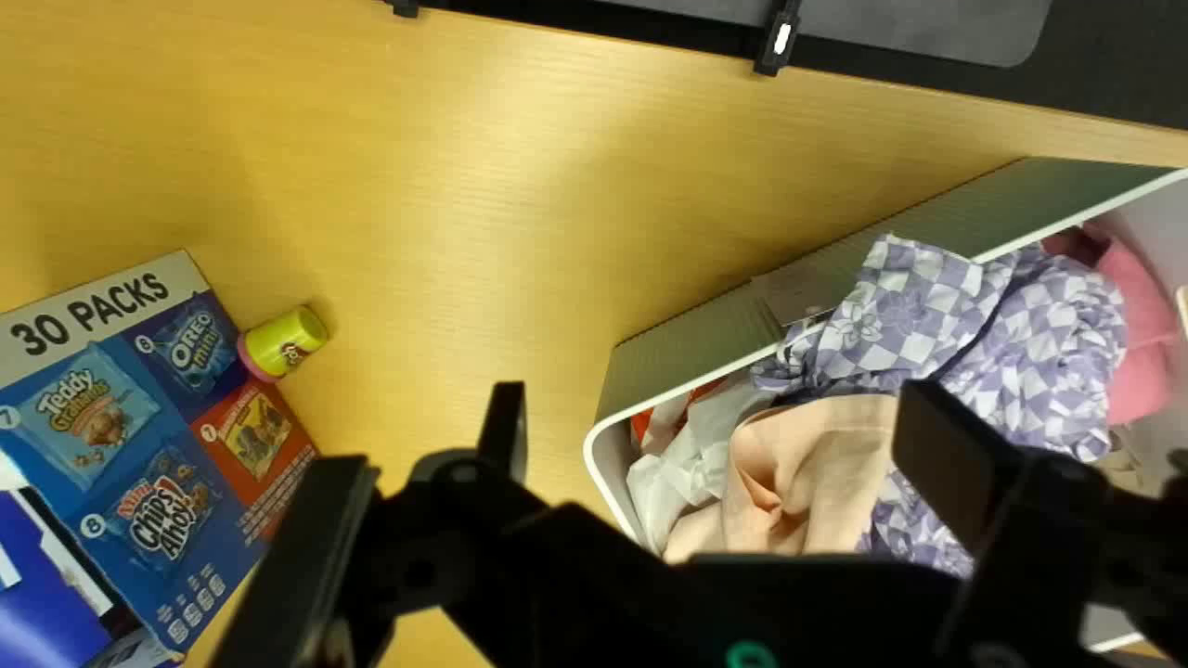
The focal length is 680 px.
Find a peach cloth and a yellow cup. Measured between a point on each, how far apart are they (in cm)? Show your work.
Peach cloth: pixel (826, 464), depth ≈ 37.1 cm
Yellow cup: pixel (284, 342), depth ≈ 56.3 cm
Difference in the image plane ≈ 38.8 cm
Depth difference = 56.3 − 37.1 = 19.2 cm
Straight-line distance = √(difference in the image plane² + depth difference²) = √(38.8² + 19.2²) = 43.3 cm
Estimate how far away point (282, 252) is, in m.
0.575
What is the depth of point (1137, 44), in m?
1.134
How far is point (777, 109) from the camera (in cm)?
50.7
